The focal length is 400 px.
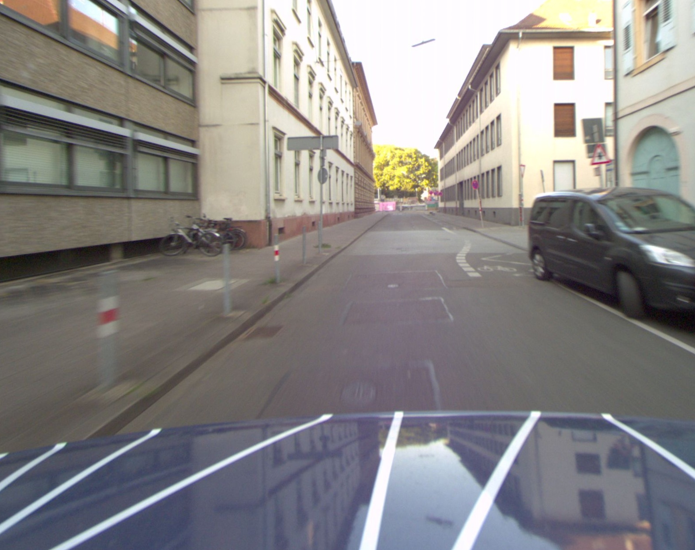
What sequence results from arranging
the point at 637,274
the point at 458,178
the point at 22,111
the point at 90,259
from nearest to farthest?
the point at 637,274 < the point at 22,111 < the point at 90,259 < the point at 458,178

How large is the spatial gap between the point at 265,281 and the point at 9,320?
3.95 metres

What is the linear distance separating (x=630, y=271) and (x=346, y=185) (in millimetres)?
31213

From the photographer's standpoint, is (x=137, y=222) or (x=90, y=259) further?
(x=137, y=222)

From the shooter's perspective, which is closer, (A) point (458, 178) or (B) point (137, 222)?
(B) point (137, 222)

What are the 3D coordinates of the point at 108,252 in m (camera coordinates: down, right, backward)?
(-0.65, -5.69, -10.70)

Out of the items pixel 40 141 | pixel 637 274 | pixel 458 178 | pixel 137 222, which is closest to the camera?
pixel 637 274

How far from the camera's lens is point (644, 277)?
15.1ft

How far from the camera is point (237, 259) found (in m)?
12.5

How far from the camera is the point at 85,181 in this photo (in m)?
27.8

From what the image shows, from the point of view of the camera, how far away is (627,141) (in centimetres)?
1047

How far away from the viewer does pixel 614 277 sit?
17.1 ft

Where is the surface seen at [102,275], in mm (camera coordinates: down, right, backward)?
(-101, -5445, -10096)

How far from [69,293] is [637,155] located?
554 inches

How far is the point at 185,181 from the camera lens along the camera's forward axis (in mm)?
14116

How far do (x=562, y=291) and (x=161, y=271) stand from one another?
903 cm

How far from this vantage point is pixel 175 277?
31.7 ft

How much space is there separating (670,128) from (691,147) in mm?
912

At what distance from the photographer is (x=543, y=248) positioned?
24.0ft

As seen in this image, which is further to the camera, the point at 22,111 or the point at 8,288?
the point at 8,288

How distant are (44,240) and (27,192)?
930mm

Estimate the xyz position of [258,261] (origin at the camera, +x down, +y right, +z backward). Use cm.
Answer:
(-45, -240, -1187)

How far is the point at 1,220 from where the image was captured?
7.61 m
